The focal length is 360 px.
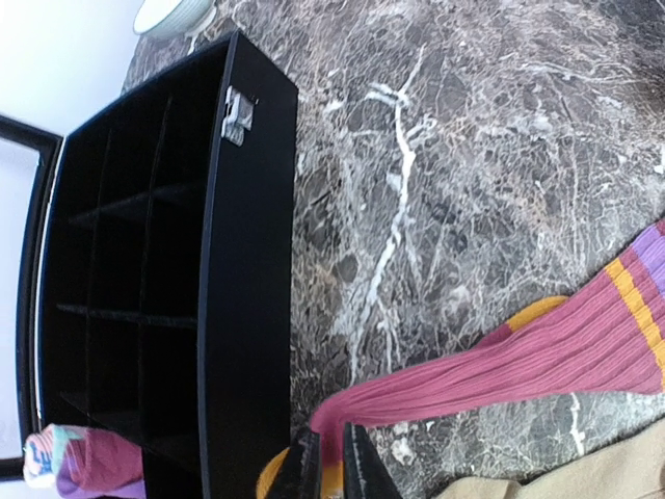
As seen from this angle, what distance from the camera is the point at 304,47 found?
0.259m

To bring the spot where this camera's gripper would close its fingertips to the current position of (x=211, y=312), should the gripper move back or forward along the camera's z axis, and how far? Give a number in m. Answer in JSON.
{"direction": "forward", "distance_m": 0.065}

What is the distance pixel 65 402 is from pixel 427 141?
14.87 inches

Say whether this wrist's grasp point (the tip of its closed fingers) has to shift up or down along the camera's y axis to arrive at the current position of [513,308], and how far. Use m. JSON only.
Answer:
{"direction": "up", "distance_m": 0.024}

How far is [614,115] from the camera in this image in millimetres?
148

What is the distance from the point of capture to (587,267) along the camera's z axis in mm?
149

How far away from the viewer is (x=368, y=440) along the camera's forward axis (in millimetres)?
80

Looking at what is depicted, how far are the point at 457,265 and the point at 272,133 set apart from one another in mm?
137

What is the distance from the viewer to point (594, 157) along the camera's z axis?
153mm

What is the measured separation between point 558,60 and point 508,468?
0.786ft

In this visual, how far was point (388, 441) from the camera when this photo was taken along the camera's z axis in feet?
0.591

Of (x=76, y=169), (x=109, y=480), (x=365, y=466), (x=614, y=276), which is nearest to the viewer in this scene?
(x=365, y=466)

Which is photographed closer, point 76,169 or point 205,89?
point 205,89

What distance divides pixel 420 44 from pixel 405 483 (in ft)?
0.917

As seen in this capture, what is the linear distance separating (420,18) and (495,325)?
214mm

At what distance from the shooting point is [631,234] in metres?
0.139

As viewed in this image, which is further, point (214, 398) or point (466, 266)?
point (466, 266)

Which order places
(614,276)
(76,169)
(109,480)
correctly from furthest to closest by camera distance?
(76,169)
(109,480)
(614,276)

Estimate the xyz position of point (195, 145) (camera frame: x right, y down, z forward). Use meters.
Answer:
(-0.095, -0.078, 0.245)

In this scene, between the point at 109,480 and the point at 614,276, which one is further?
the point at 109,480

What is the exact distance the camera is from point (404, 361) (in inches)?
7.30

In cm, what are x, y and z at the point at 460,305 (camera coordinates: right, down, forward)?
(7.2, 2.9, 17.7)

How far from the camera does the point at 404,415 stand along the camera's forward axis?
17.2 cm

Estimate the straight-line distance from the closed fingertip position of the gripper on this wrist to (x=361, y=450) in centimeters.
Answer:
2.0

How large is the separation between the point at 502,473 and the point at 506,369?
0.208ft

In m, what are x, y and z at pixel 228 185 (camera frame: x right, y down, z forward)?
(-0.049, -0.033, 0.175)

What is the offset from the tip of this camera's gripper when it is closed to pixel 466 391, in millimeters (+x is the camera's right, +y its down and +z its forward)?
(66, 14, 62)
